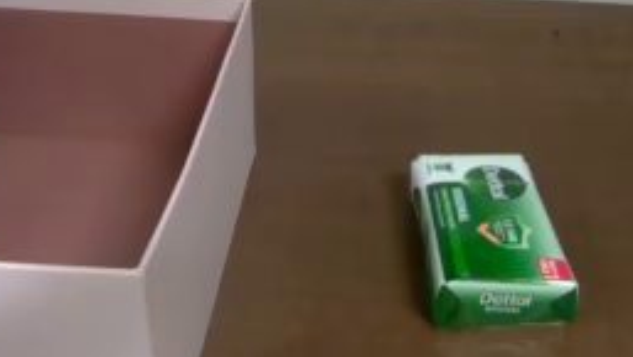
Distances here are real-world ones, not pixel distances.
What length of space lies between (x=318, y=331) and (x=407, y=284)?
4.8cm

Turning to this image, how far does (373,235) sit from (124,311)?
172mm

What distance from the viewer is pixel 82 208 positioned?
15.41 inches

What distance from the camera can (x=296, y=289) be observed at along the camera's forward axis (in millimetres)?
351

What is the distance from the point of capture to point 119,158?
42.4 cm

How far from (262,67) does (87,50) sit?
140mm

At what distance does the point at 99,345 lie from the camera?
0.237 m

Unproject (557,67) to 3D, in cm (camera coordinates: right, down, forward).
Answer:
(15.8, -7.3, 51.9)

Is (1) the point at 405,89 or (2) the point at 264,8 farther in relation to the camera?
(2) the point at 264,8

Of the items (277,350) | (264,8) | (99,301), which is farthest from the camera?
(264,8)

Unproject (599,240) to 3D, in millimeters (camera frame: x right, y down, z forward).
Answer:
(132, 28, 380)

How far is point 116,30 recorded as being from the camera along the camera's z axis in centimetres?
38.8

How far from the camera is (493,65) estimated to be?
517mm

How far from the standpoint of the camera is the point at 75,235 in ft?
1.236

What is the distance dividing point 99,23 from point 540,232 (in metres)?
0.227

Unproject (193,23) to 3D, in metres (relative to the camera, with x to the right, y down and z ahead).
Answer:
(-0.059, -0.075, 0.380)

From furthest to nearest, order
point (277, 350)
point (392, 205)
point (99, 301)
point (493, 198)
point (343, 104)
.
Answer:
point (343, 104) > point (392, 205) > point (493, 198) > point (277, 350) > point (99, 301)

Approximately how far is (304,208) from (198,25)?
102 mm

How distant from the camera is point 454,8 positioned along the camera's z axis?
1.933 feet

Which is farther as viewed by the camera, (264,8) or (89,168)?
(264,8)

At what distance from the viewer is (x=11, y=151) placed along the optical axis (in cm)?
42.6

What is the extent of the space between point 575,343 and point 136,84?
0.239 metres

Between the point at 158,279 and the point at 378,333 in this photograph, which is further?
the point at 378,333
